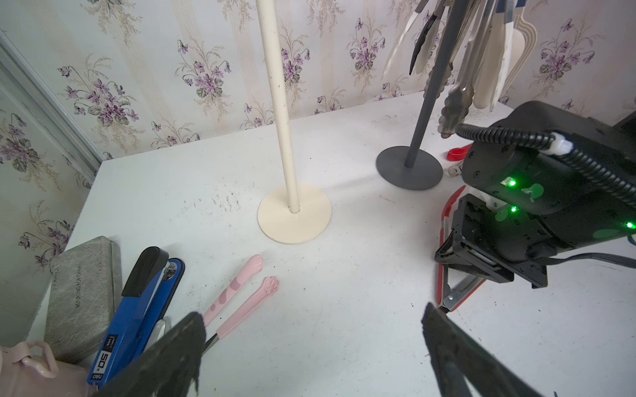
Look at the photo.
In a vertically flipped version of this photo, is the blue stapler on the left or right?
A: right
B: left
B
Suppose two copies of the blue stapler slid sideways at the same speed in opposite directions. Which way, right or left, is the one that exits the photo last going?
A: left
B: right
B
